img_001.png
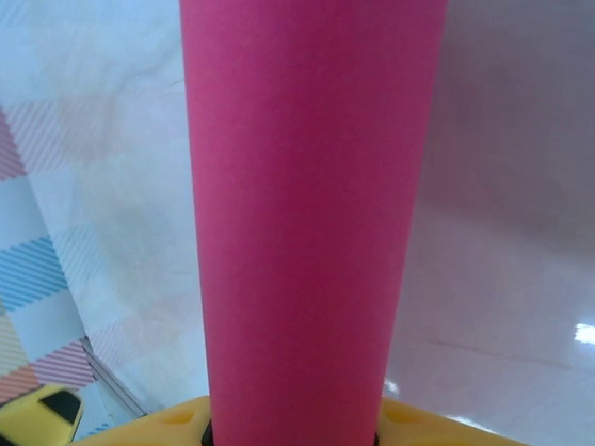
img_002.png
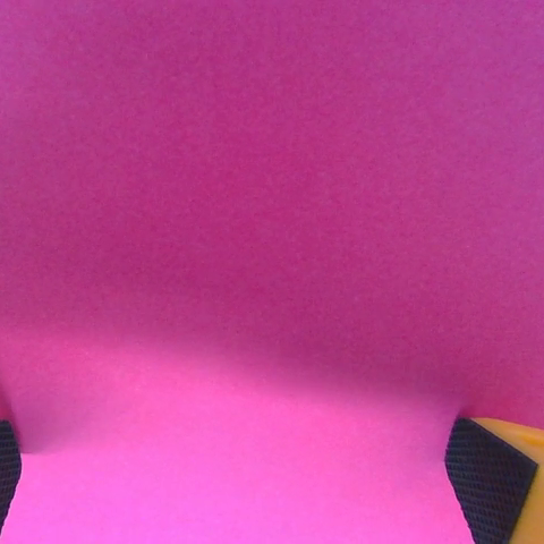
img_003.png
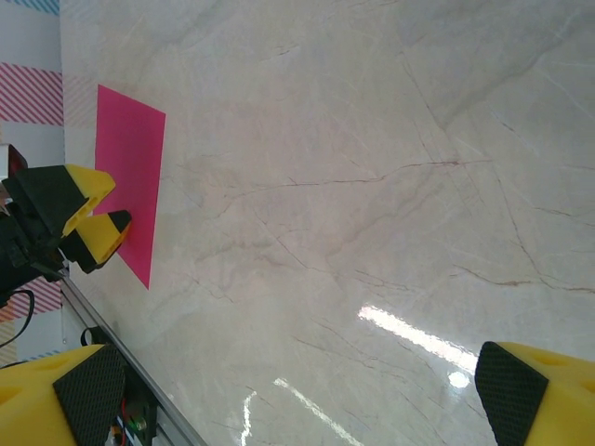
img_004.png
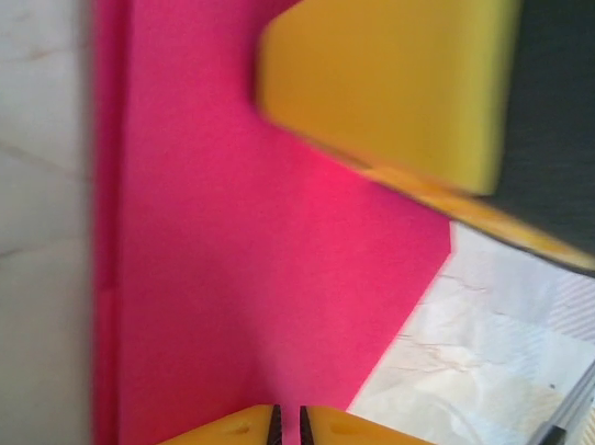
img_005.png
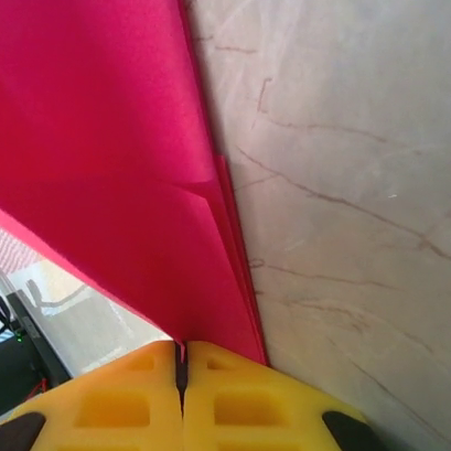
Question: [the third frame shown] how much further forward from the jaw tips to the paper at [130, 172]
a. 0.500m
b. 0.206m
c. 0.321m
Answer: c.

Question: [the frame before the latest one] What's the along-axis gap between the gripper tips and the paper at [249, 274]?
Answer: 0.006m

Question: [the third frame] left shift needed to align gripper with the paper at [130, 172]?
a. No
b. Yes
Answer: b.

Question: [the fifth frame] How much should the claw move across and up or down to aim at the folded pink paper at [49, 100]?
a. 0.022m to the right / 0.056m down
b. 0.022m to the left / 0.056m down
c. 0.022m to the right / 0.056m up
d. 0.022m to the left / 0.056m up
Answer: d.

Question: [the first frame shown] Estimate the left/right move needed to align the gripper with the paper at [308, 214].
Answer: 0.002m to the right

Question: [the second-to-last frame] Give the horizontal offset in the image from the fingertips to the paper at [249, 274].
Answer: 0.008m to the left

